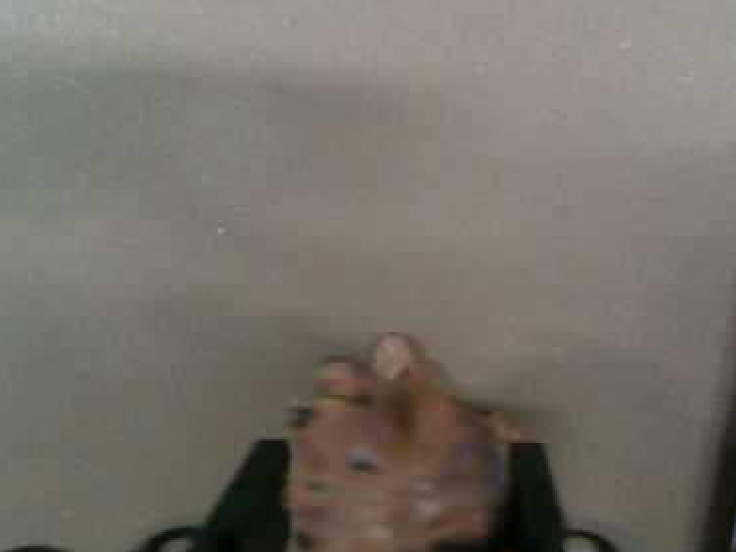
Query: What's the camera depth reading for the lion statue seen at (397, 483) (centimeters)? A rough figure will do. Return JSON.
Result: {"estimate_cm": 13}
Query: From where this photo was taken, how far away is pixel (330, 334) (centimeters)? A rough figure will do. Return JSON.
Result: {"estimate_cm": 18}
Query: How far from the camera would you say pixel (153, 221) is (centimeters)? A rough figure will do. Return JSON.
Result: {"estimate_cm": 18}
Query: How far does the camera sit from pixel (536, 362) (centimeters)? A rough figure will do. Return JSON.
Result: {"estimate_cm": 17}
Query: Range to pixel (524, 217) (centimeters)? A rough figure will do. Return JSON.
Result: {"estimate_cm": 16}
Query: Work out whether pixel (449, 410) or pixel (191, 366) is the more distant one. Return JSON.
Result: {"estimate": "pixel (191, 366)"}
Query: What distance separates the lion statue seen at (397, 483) from pixel (330, 334) (centimeters)? A rough figure will do. Return JSON.
Result: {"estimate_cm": 6}
